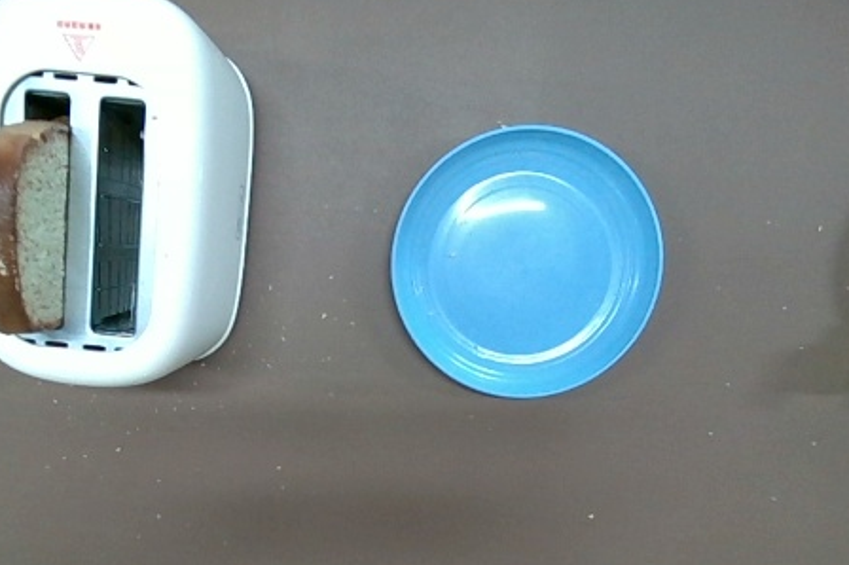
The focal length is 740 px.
[request] the blue plate how wide
Don't use digits.
[reply] Twenty centimetres.
[request] Which is further into the scene, the bread at x=21, y=179 or the blue plate?
[reply] The blue plate.
